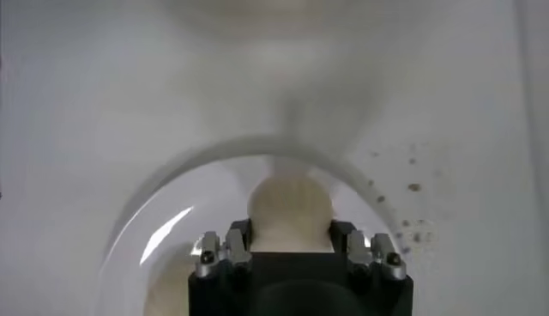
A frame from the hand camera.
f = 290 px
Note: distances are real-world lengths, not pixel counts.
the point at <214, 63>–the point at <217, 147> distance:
9 centimeters
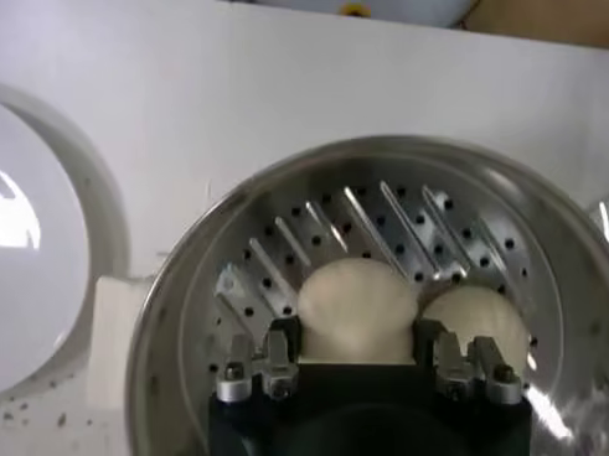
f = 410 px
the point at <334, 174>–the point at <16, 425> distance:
45 centimeters
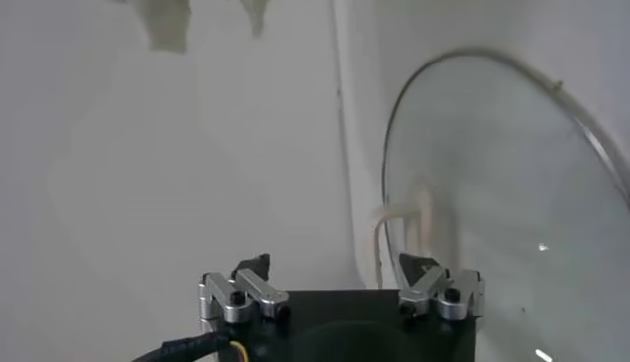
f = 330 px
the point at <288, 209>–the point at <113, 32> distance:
37 centimeters
